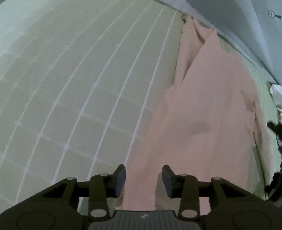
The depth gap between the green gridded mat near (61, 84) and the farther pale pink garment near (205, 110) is 0.073 meters.
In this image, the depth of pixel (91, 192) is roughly 0.074 meters.
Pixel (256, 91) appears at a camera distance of 0.425 meters.
